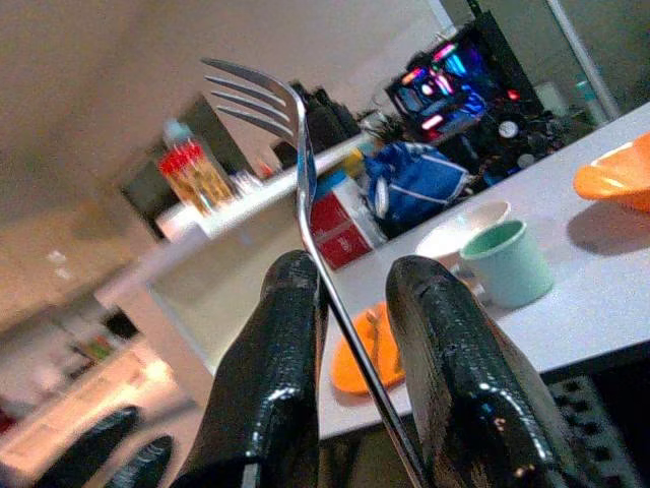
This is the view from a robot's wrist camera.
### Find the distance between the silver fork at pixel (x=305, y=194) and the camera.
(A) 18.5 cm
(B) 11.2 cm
B

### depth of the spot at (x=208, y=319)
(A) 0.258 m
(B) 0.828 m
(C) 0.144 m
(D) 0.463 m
B

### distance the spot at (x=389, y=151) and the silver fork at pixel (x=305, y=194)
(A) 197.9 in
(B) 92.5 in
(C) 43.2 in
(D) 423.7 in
C

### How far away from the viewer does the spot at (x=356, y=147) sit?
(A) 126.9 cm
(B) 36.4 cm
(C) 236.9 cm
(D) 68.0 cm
A

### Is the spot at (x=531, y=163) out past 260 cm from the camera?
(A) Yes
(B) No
B

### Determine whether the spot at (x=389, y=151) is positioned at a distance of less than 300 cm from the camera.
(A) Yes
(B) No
A

